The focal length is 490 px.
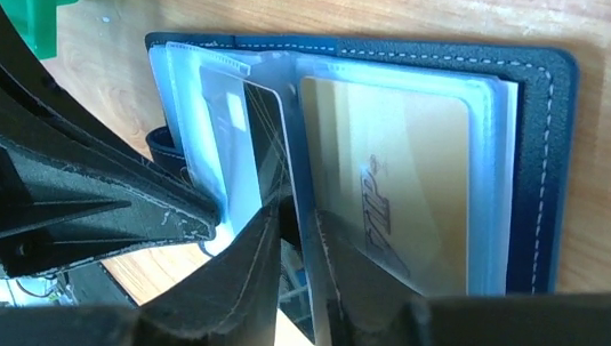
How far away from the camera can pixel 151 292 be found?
326 mm

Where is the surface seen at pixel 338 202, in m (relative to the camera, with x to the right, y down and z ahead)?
(0.009, 0.008, 0.141)

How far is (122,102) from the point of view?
9.93 inches

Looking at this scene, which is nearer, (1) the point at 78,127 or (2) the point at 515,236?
(2) the point at 515,236

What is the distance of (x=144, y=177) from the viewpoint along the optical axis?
0.588ft

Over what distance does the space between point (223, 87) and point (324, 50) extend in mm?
41

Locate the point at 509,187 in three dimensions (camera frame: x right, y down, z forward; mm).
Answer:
(41, 3, 99)

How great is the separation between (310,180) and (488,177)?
0.193ft

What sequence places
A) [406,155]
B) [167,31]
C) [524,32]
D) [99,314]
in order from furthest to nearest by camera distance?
[167,31], [406,155], [524,32], [99,314]

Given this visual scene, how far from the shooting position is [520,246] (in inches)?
4.03

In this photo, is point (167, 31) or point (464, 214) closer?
point (464, 214)

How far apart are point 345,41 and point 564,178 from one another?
62 mm

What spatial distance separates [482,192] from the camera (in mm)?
102

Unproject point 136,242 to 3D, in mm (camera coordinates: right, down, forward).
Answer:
(-66, 27, 192)

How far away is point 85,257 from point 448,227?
143mm

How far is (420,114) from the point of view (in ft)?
0.355

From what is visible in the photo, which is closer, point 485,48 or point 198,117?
point 485,48

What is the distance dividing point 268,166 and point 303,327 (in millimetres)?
60

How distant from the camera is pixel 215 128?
17.0 cm

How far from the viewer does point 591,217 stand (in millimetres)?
99

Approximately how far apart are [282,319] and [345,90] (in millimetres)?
117

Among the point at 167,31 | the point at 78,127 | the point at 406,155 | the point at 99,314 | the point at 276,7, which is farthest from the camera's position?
the point at 167,31

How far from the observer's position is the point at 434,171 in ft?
0.361
